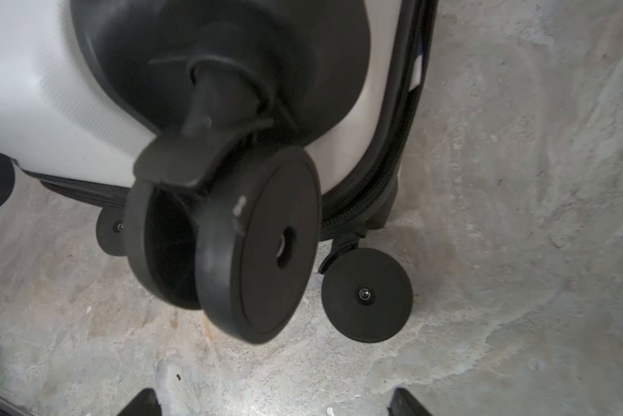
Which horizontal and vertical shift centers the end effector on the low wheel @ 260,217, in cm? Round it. 0cm left and 6cm up.
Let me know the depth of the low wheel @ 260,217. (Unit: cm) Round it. Approx. 7cm.
